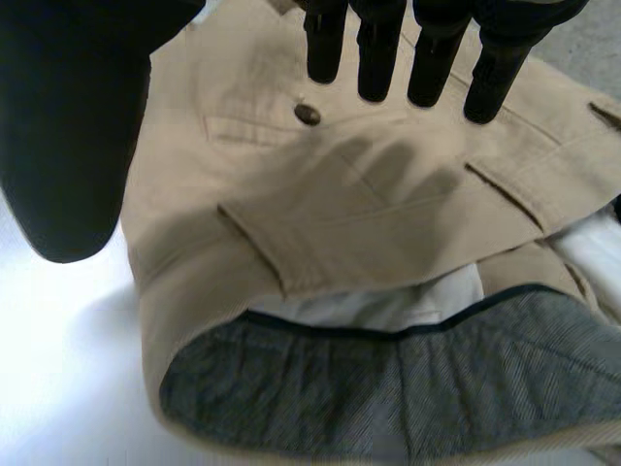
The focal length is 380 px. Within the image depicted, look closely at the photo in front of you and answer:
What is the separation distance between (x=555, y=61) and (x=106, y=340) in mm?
731

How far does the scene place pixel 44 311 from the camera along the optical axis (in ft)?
0.790

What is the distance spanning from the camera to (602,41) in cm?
57.0

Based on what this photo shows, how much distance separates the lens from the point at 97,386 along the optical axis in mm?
224

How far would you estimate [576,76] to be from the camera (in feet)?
1.974

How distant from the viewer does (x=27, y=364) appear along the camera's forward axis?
0.223 meters

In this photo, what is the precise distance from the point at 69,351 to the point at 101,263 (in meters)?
0.060

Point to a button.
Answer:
(308, 116)

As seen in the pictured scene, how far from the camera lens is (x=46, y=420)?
0.210 metres

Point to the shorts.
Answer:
(388, 204)

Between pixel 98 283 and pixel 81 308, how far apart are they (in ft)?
0.060

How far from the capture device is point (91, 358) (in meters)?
0.232

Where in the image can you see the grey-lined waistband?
(408, 389)

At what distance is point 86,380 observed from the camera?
225 mm

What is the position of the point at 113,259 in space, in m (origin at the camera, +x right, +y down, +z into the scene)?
(-0.136, 0.021, 0.266)

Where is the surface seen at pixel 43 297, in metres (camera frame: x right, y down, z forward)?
(-0.171, 0.044, 0.245)
